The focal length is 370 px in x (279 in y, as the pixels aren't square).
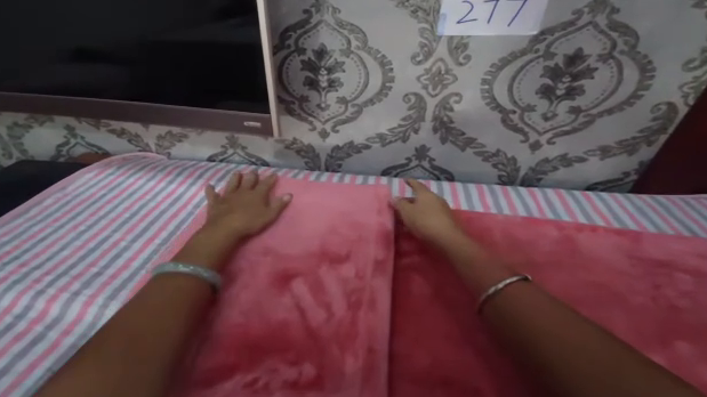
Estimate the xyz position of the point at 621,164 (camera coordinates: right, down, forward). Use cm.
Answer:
(44.2, -8.0, 65.0)

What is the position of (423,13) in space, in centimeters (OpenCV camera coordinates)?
(9.5, -32.8, 45.6)

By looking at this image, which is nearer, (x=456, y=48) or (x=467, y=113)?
(x=456, y=48)

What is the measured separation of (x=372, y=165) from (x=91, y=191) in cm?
49.2

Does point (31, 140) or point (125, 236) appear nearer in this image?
point (125, 236)

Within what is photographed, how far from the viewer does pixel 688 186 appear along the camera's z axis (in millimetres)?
635

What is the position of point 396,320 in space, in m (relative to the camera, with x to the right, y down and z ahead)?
(0.040, 0.156, 0.411)

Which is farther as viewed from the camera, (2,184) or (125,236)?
(2,184)

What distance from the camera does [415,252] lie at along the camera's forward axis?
19.11 inches

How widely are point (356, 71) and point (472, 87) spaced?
178mm

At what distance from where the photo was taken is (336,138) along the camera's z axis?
645 mm

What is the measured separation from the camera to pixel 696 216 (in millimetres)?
616

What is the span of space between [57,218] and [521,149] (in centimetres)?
75.5

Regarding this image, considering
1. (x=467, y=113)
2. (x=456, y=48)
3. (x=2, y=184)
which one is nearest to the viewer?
(x=456, y=48)

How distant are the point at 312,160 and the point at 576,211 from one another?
44.0 cm

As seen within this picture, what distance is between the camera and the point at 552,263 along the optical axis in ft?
1.57

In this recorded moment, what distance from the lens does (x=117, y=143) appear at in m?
0.71

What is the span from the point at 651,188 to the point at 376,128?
1.558ft

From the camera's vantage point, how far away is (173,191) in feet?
1.98

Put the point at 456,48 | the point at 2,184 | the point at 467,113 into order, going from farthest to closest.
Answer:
the point at 2,184 → the point at 467,113 → the point at 456,48

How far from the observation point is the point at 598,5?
43.7cm

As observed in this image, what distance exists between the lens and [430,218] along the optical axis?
424mm

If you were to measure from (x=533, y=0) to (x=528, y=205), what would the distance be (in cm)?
38.1
